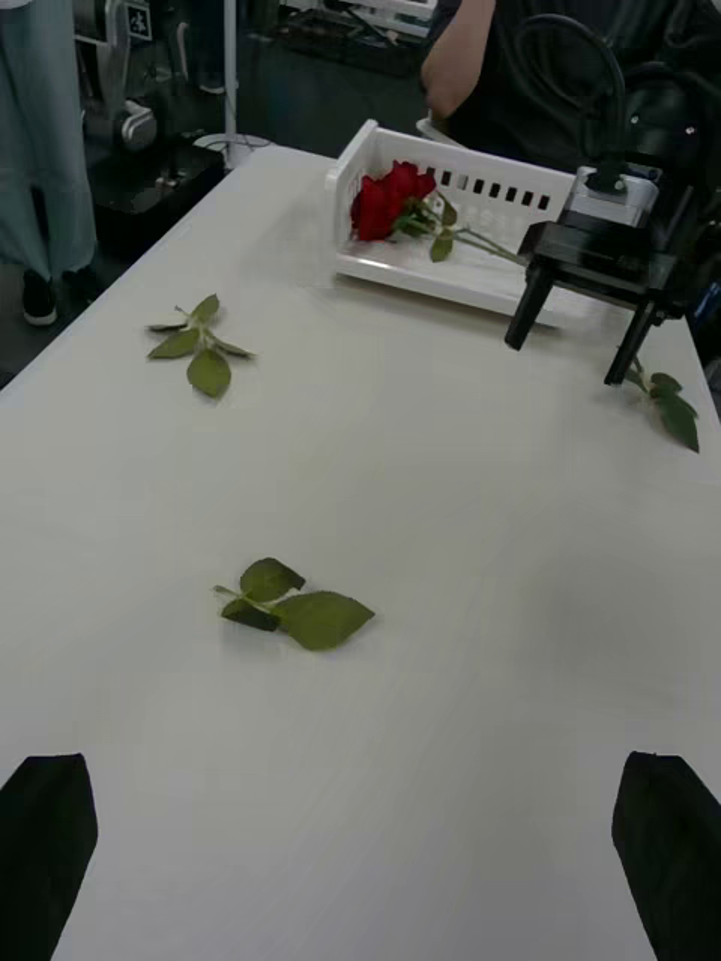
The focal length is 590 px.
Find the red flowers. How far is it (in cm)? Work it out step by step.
Position in the image: (388, 200)
Edges: (353, 231), (415, 166)
Size in pixels = sqrt((415 - 353)^2 + (231 - 166)^2) = 90 px
True size ≈ 13.1 cm
Distance from the camera = focal length * true size / size in pixels = 590 * 13.1 / 90 = 85.9 cm
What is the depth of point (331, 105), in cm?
344.0
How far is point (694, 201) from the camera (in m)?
0.373
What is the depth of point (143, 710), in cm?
37.1
